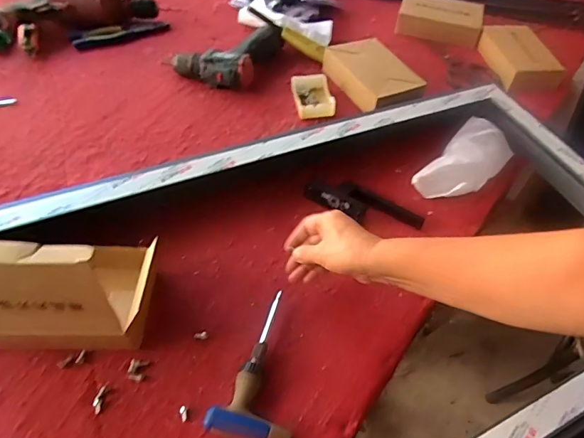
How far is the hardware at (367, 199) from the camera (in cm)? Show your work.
Endpoints: (311, 182), (419, 229)
True span: about 17.7 cm
Span in pixels = sqrt((419 - 311)^2 + (229 - 182)^2) = 118 px
Focal length: about 420 px
Distance from the camera = focal length * true span / span in pixels = 420 * 17.7 / 118 = 63.0 cm
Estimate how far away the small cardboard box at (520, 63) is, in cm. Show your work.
Endpoints: (487, 25), (544, 90)
True span: about 19.0 cm
Span in pixels = sqrt((544 - 487)^2 + (90 - 25)^2) = 86 px
Distance from the camera = focal length * true span / span in pixels = 420 * 19.0 / 86 = 92.8 cm
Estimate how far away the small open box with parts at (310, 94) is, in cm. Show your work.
Endpoints: (313, 74), (313, 119)
True span: about 8.4 cm
Span in pixels = 119 - 74 = 45 px
Distance from the camera = focal length * true span / span in pixels = 420 * 8.4 / 45 = 78.4 cm
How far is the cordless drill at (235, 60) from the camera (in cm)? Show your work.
Endpoints: (178, 74), (283, 39)
True span: about 21.8 cm
Span in pixels = sqrt((283 - 178)^2 + (74 - 39)^2) = 111 px
Distance from the camera = focal length * true span / span in pixels = 420 * 21.8 / 111 = 82.5 cm
